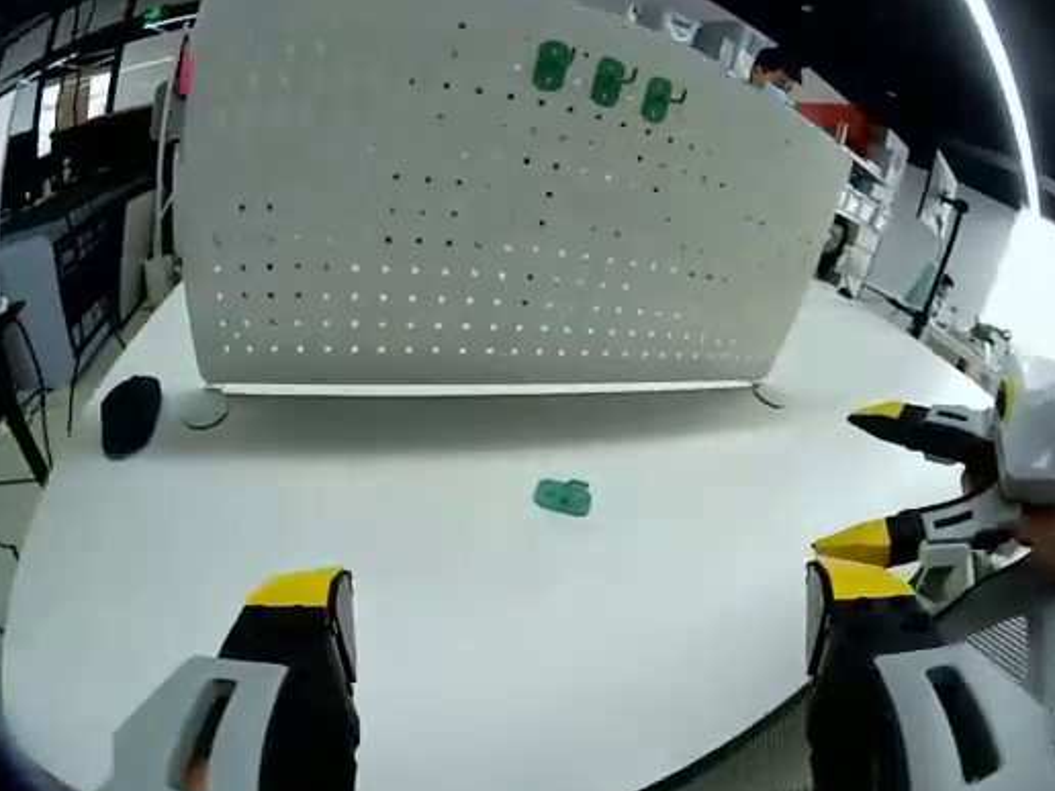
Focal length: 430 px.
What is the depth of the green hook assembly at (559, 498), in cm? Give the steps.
True size ≈ 4.8 cm
Edges: (532, 498), (593, 498)
Size in the image = 593 − 532 = 61 px
Distance = focal length × true size ÷ size in the image = 430 × 4.8 ÷ 61 = 33.8 cm
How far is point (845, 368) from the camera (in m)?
0.818
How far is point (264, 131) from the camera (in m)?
0.227
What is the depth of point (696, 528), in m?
0.341
